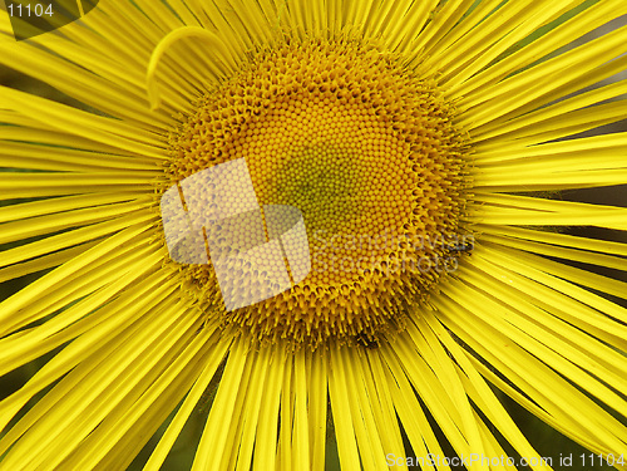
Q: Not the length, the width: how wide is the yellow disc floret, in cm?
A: around 3.9 cm
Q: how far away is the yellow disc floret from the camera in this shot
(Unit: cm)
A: around 10.2 cm
